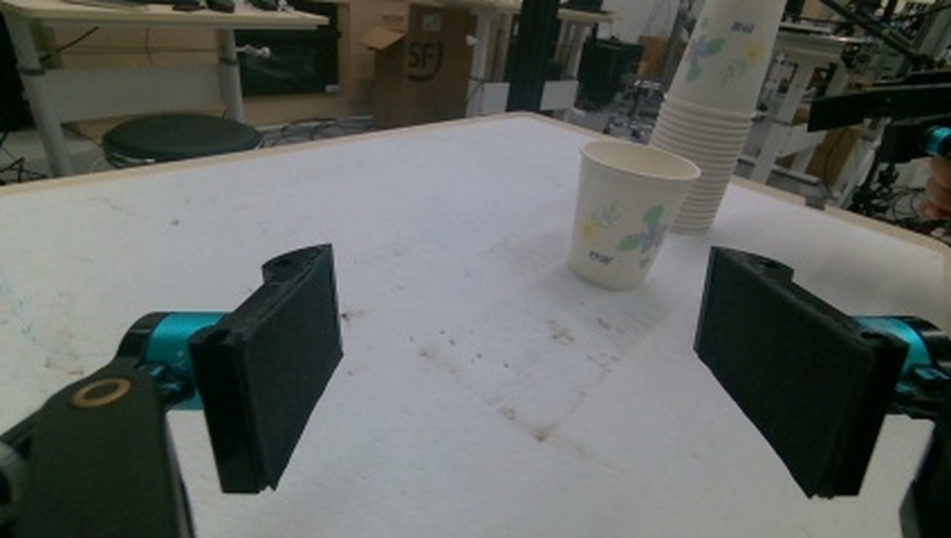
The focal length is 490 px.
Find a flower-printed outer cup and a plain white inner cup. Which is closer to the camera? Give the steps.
Flower-printed outer cup: pixel (635, 180), depth ≈ 27.2 cm
Plain white inner cup: pixel (615, 151), depth ≈ 32.9 cm
Compare the depths: 27.2 < 32.9
Closer: flower-printed outer cup
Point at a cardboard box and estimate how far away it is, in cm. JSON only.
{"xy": [418, 39], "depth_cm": 241.4}
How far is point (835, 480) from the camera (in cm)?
7.1
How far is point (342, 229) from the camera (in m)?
0.343
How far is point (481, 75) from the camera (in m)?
2.268
